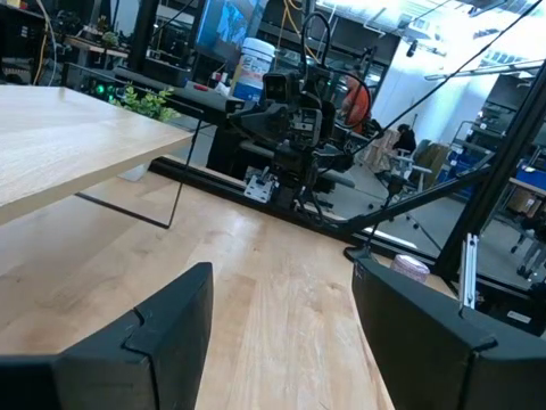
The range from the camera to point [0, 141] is 0.234 meters.
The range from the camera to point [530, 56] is 3.854 meters.
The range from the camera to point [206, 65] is 1.254 meters.
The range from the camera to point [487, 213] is 0.739 meters.
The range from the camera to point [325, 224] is 0.770 meters.
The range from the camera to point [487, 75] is 4.017 meters.
